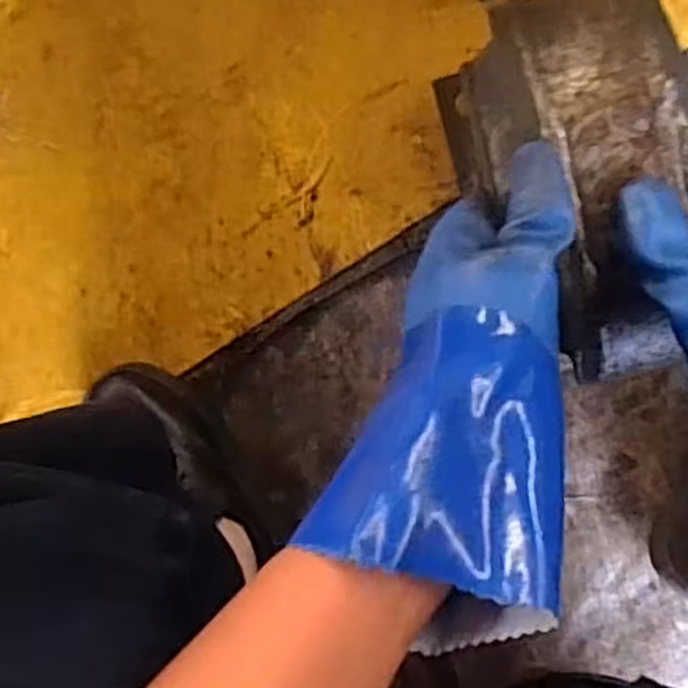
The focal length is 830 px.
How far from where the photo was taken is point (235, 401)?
748 mm

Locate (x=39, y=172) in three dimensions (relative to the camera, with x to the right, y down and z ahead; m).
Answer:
(-0.277, -0.156, 0.741)

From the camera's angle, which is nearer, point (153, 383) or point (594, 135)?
point (594, 135)

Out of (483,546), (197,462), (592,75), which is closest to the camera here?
(483,546)

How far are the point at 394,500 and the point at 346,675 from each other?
0.065 m

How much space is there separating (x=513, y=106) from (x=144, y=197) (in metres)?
0.422

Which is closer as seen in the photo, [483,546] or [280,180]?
[483,546]

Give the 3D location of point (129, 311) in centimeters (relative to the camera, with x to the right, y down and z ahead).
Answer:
(-19.3, -3.0, 74.8)

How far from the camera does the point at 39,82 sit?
0.736 m

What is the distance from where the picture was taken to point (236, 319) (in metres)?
0.738

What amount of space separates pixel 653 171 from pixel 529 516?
174mm

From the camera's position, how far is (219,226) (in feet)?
2.402

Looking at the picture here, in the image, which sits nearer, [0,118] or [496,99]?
[496,99]

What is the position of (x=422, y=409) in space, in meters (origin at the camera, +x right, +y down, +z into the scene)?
(0.032, 0.026, 0.346)

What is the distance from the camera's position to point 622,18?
39.1 centimetres

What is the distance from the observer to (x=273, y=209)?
0.726m

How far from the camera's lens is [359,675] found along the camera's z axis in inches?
12.73

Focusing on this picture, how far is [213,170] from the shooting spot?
2.385 feet

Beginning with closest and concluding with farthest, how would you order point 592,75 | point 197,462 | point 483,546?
point 483,546, point 592,75, point 197,462

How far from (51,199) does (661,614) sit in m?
0.635

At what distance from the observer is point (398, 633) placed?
0.334 metres

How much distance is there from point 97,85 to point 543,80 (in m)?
0.479

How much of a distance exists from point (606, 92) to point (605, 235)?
0.068 metres
